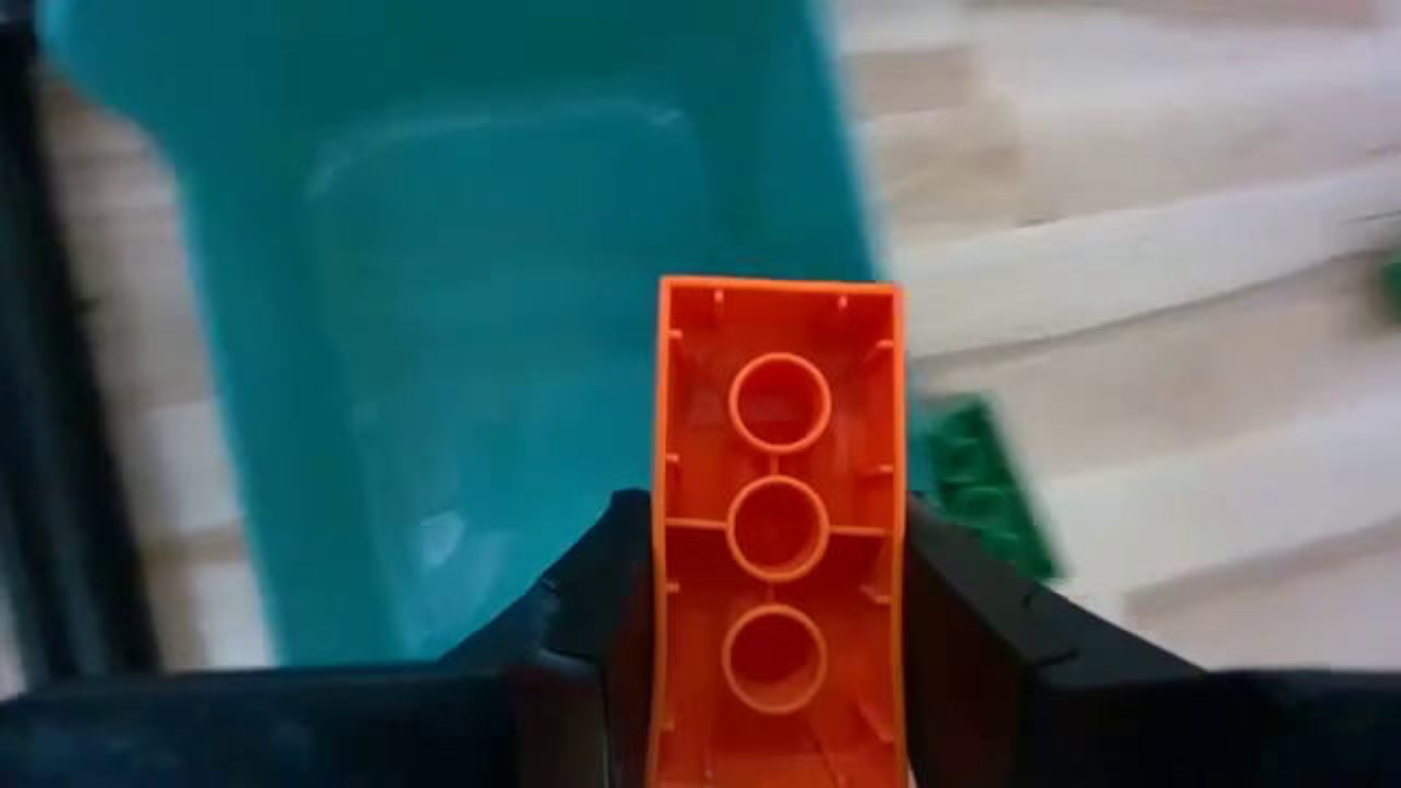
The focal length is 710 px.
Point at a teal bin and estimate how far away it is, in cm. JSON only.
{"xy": [460, 163], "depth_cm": 20.7}
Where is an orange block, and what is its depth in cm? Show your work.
Pixel: (780, 351)
Edges: (653, 531), (902, 531)
Size in the image = 902 - 653 = 249 px
Real size ≈ 3.1 cm
Distance = focal length · real size / size in the image = 710 · 3.1 / 249 = 8.8 cm
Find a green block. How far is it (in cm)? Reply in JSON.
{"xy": [986, 502], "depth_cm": 21.6}
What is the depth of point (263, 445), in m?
0.163
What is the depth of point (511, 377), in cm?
21.1
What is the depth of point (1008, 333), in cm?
24.1
